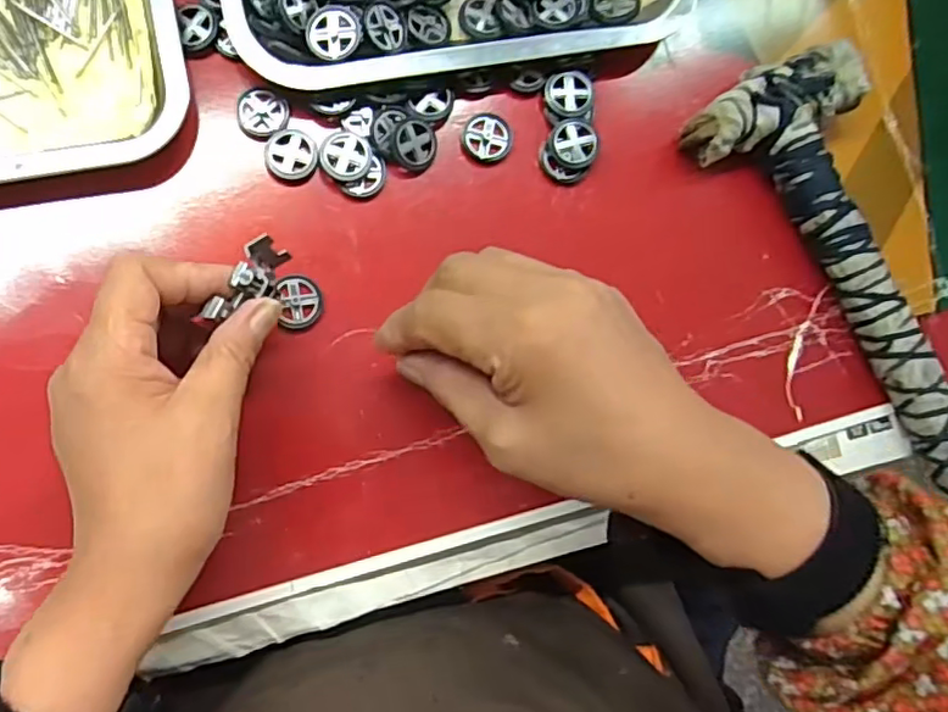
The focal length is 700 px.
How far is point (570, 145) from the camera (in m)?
0.370
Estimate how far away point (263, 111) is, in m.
0.367
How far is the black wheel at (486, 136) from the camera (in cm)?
37.9
